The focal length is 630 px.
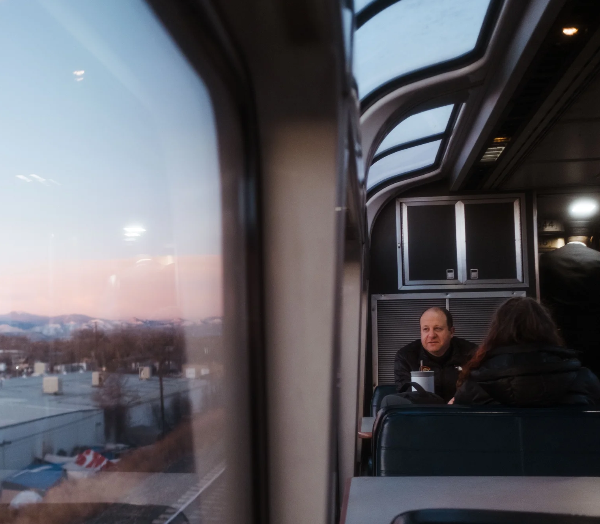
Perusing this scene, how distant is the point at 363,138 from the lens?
10.4 feet

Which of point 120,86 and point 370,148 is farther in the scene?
point 370,148

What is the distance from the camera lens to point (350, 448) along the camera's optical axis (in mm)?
5126

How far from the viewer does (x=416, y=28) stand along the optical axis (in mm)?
2958

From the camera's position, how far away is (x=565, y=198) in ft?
20.6

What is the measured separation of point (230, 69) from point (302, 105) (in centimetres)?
19

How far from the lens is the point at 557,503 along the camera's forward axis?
144cm

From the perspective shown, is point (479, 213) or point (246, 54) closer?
point (246, 54)

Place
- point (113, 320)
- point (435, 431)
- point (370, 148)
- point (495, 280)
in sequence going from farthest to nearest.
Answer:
point (495, 280) > point (370, 148) > point (435, 431) > point (113, 320)

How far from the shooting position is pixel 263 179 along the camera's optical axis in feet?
5.40

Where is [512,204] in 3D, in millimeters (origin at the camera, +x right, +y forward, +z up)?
(2058, 6072, 555)

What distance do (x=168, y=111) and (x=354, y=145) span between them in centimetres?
76

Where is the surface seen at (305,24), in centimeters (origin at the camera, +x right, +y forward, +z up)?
(1, 127, 48)

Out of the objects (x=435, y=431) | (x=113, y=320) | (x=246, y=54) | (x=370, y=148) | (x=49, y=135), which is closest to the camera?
(x=49, y=135)

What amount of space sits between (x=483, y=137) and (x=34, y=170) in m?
4.09

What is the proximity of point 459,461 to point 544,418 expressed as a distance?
13.2 inches

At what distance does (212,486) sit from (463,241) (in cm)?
502

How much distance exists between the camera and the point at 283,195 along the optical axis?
164 cm

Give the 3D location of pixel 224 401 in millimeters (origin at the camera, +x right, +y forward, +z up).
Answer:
(-185, 1555, -345)

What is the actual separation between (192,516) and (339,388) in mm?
578

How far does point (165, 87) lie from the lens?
4.01ft

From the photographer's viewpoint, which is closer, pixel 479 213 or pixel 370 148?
pixel 370 148

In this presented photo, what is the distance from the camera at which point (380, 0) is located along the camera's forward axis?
2.51 m
